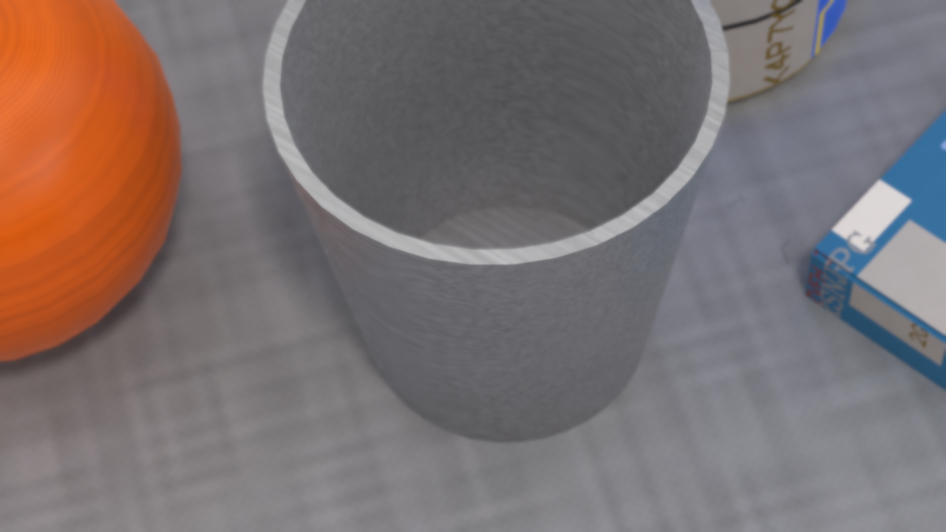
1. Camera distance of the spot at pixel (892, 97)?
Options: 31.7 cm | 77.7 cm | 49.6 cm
49.6 cm
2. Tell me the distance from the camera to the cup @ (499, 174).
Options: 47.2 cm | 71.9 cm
47.2 cm
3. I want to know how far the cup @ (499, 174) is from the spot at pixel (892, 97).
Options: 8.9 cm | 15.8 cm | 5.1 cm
8.9 cm
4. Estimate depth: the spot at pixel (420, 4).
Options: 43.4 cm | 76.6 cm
43.4 cm
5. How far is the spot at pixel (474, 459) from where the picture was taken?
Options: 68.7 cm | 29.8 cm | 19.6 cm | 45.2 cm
45.2 cm
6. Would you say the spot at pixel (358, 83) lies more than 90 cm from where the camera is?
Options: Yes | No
No
